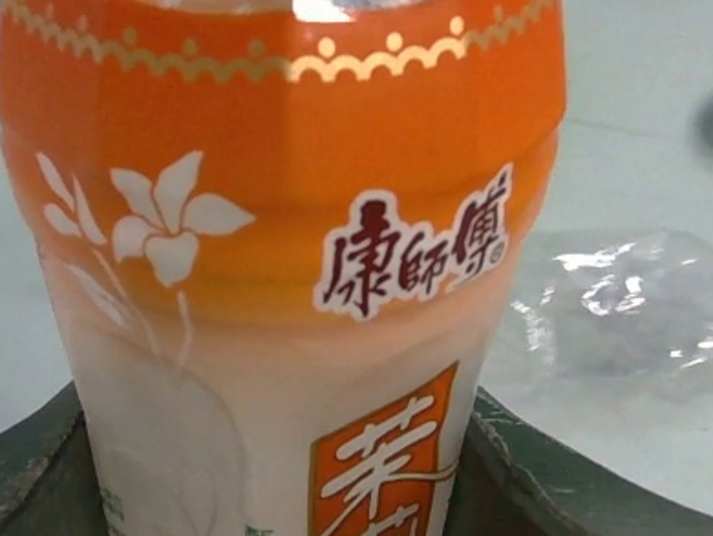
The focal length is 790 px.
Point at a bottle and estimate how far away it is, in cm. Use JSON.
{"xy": [282, 50], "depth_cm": 6.2}
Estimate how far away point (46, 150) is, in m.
0.071
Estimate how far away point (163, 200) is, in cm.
6.7
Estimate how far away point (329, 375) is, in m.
0.079
